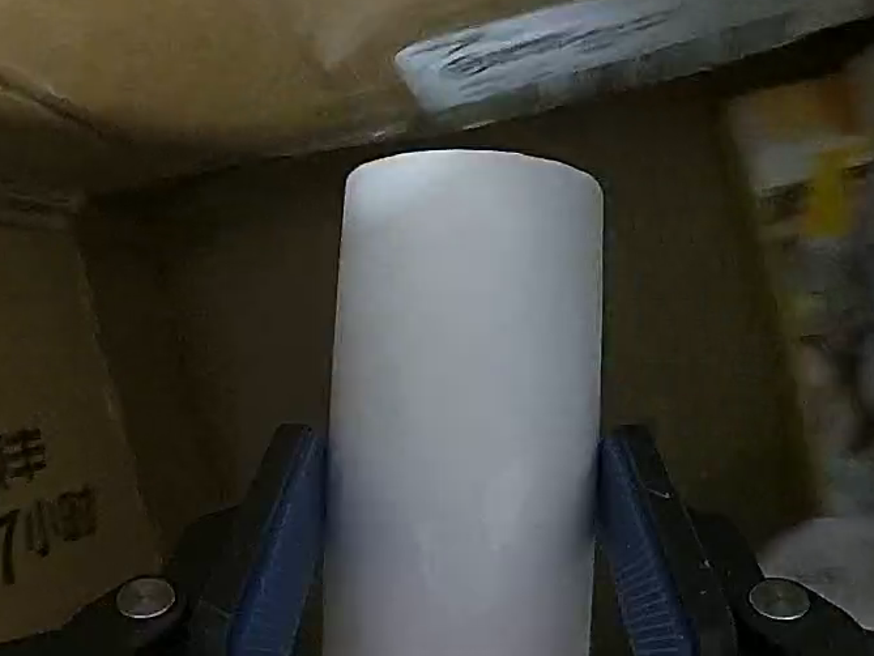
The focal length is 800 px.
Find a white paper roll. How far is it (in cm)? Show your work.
Location: (464, 365)
Endpoints: (330, 480), (593, 491)
Span in the image = √((593 - 330)² + (491 - 480)²) = 263 px
Real span ≈ 3.8 cm
Distance = focal length × real span / span in the image = 800 × 3.8 / 263 = 11.6 cm
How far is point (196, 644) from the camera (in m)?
0.07
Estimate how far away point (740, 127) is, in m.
0.19
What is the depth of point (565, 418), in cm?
11.1
